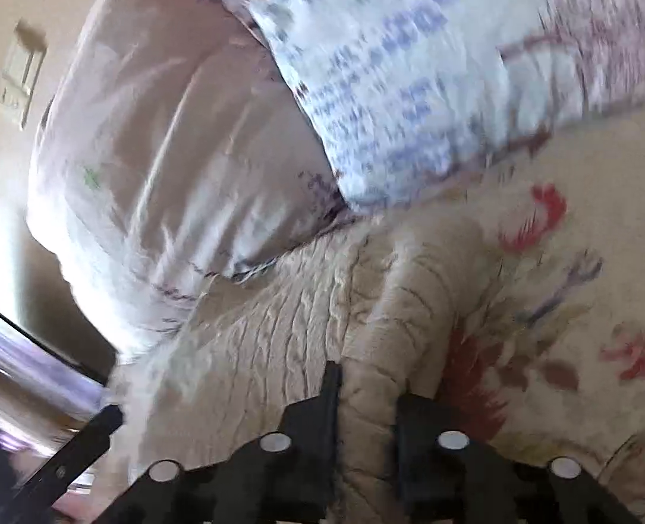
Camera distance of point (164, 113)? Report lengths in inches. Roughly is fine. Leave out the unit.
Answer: 11
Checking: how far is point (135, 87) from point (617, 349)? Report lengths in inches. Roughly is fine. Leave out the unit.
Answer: 14
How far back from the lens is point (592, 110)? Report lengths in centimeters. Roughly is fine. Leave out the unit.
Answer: 15
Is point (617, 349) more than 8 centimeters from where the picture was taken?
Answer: Yes
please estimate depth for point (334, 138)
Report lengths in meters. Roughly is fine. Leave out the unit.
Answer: 0.24
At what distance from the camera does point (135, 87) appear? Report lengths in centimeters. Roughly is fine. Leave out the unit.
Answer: 26
